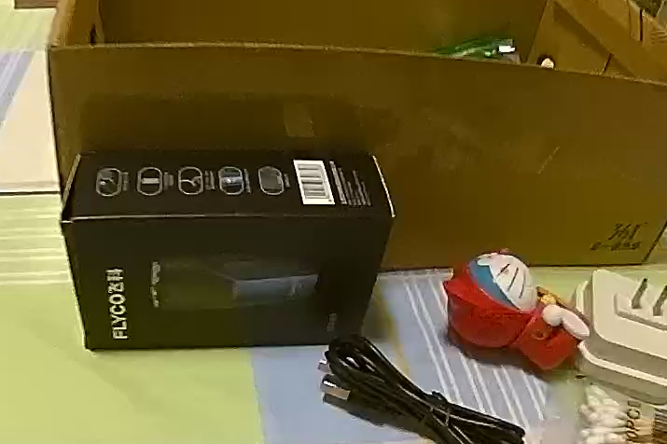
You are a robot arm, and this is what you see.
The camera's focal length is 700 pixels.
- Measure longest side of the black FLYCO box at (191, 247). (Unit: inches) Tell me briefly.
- Estimated 4.9 inches.
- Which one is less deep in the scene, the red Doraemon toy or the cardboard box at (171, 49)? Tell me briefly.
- That would be the cardboard box.
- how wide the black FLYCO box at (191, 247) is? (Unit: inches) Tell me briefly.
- Approximately 3.3 inches.
